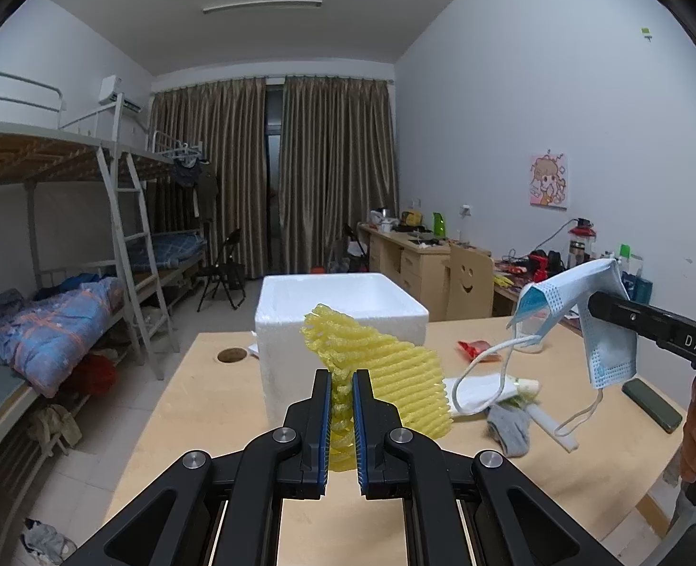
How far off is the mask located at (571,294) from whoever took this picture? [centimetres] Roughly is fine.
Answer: 12
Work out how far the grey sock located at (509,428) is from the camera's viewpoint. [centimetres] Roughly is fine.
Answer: 29
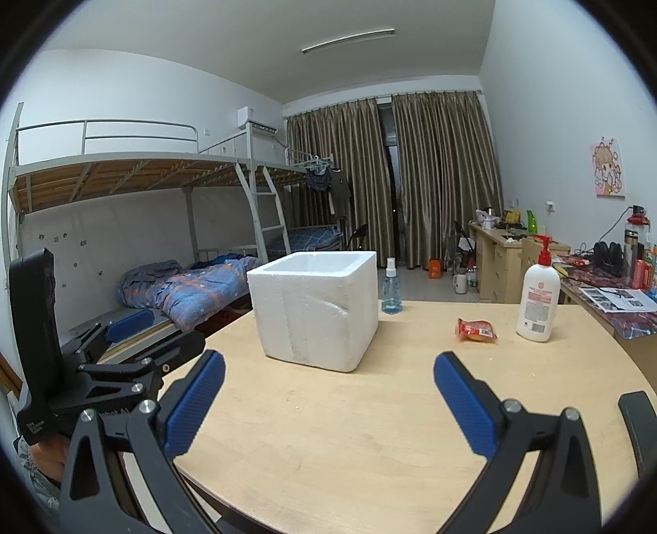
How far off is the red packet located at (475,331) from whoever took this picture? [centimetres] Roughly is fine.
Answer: 40
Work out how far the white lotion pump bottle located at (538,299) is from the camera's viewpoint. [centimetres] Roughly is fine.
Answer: 33
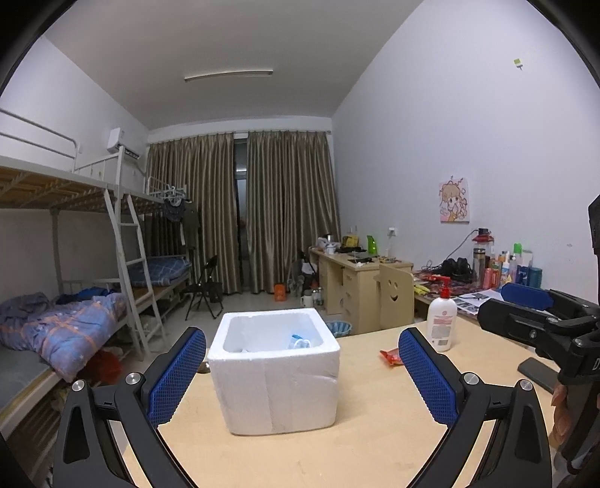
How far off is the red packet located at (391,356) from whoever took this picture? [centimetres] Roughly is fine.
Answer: 47
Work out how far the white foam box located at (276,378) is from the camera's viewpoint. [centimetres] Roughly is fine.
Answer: 27
